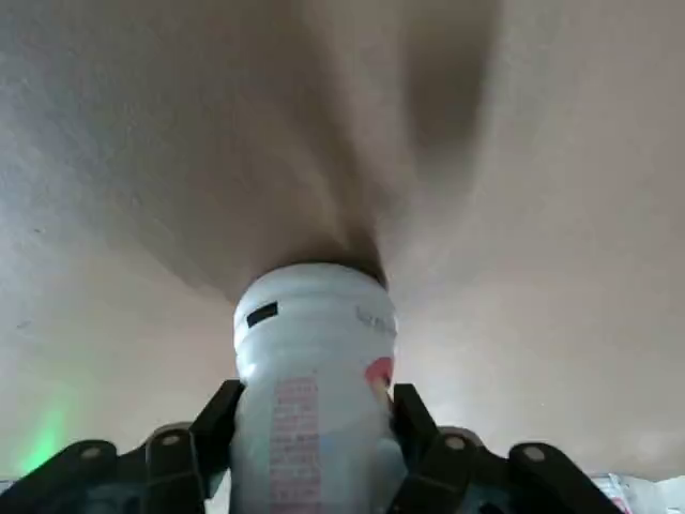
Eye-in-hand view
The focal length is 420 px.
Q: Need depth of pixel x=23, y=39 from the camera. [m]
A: Depth: 0.082 m.
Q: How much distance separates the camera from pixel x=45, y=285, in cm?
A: 15.1 cm or so.
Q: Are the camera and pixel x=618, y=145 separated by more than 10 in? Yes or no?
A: No.
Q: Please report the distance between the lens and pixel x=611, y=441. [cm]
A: 44.9 cm, roughly.
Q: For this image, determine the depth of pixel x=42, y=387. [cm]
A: Roughly 23.1 cm.
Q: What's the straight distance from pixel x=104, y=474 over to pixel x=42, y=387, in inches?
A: 7.0 in
